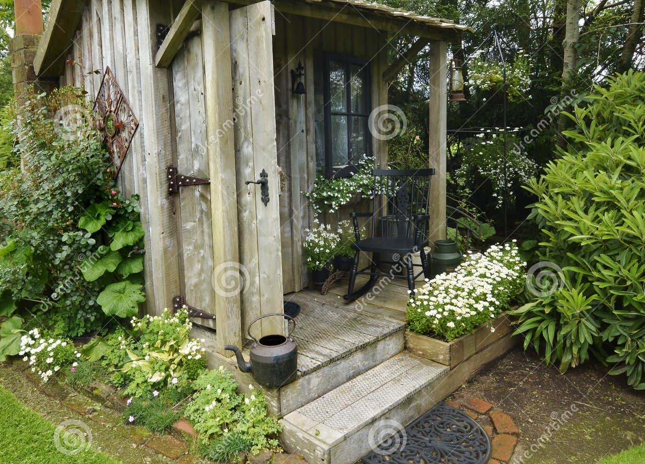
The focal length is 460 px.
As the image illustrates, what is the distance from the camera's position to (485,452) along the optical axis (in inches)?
103

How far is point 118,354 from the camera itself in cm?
325

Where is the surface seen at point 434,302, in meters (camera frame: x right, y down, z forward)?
(0.82, 0.51, 3.42)

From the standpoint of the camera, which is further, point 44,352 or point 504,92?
point 504,92

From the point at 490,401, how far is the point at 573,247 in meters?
1.39

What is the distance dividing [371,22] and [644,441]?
11.0 ft

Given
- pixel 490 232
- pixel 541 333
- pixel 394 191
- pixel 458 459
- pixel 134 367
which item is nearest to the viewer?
pixel 458 459

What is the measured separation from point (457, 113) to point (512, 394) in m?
4.04

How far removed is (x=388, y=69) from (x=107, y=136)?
294cm

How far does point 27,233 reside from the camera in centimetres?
336

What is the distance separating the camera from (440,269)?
4.17m

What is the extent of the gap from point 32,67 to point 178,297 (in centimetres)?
302

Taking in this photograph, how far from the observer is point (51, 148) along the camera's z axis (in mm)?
3574

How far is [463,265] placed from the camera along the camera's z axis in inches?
155

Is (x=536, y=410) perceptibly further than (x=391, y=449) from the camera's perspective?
Yes

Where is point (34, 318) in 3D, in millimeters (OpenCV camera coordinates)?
(-2271, 677, 3609)

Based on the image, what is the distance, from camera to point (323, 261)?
4239 mm

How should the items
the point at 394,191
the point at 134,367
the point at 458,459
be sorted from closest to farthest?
the point at 458,459 < the point at 134,367 < the point at 394,191

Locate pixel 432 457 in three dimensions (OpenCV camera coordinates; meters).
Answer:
(0.59, 1.21, 2.56)

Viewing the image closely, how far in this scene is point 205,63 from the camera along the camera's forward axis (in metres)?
2.68

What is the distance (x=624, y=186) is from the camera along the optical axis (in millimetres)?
3250

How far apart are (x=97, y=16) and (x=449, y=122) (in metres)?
4.44
